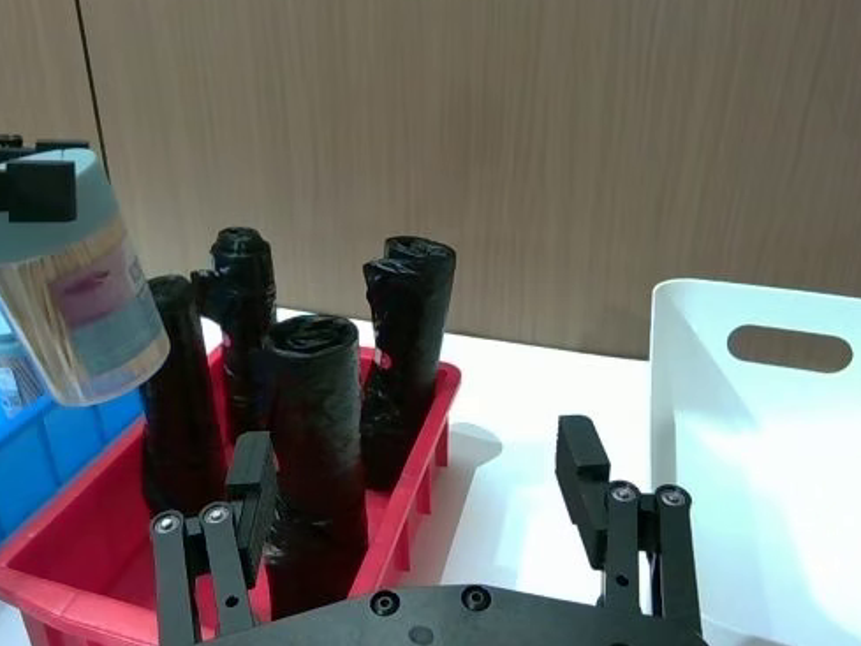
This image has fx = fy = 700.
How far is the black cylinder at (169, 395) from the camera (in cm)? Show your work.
Actual size: about 3.8 cm
Endpoints: (141, 396), (212, 394)
Size in pixels = sqrt((212 - 141)^2 + (396 - 394)^2) = 71 px
Depth = focal length * actual size / size in pixels = 700 * 3.8 / 71 = 37.5 cm
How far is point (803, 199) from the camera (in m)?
0.53
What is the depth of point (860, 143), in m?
0.50
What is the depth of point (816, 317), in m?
0.47
